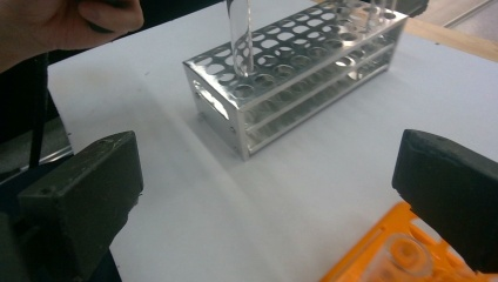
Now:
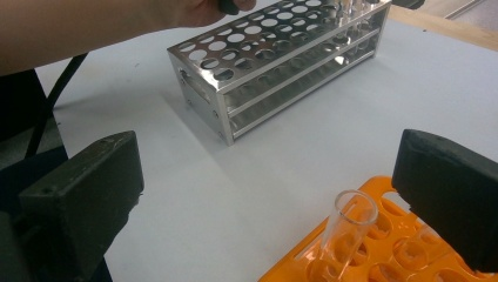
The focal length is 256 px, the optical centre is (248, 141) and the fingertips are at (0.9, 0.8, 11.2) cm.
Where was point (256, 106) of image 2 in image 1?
[273, 122]
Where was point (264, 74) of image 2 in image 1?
[283, 90]
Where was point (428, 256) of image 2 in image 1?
out of view
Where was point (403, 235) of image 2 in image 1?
[436, 266]
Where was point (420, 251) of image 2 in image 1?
out of view
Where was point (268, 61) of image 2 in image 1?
[288, 78]
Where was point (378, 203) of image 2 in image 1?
[407, 231]
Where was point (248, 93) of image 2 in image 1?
[266, 109]
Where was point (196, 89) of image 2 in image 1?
[212, 103]
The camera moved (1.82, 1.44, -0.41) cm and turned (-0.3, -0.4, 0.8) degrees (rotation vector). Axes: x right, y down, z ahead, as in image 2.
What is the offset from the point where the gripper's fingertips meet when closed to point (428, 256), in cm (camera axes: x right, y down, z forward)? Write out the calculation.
Match in image 1: out of view, so can't triangulate
Depth ≈ 13.7 cm
Right of the camera ≈ 9.8 cm
Down from the camera ≈ 6.2 cm
From the fingertips = (right, down, depth) − fingertips = (9.8, 6.2, 13.7) − (0.9, 0.8, 11.2) = (8.9, 5.4, 2.5) cm
Would closing now pinch that exact spot? no
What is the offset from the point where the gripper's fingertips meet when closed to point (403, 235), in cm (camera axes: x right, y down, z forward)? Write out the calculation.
Match in image 1: (436, 266)
Lens distortion: small
Corrected for the turn = (436, 266) rotated by (0.3, 0.4, -0.8) degrees = (440, 262)
Disparity in x = 440 − 403 = 37 px
Pixels from centre = 440 − 248 = 192 px
Depth = (focal length × move right − pixels from centre × move ahead) / disparity = (256 × 1.82 − 192 × (-0.41)) / 37 = (465.92 − (-78.72)) / 37 = 544.64 / 37 = 14.7 cm
Right of the camera = (x − centre x) × depth / focal length = (403 − 248) × 14.7 / 256 = 8.9 cm
Down from the camera = (y − centre y) × depth / focal length = (235 − 141) × 14.7 / 256 = 5.4 cm
From the fingertips = (right, down, depth) − fingertips = (8.9, 5.4, 14.7) − (0.9, 0.8, 11.2) = (8.0, 4.6, 3.5) cm
Would closing now pinch that exact spot? no
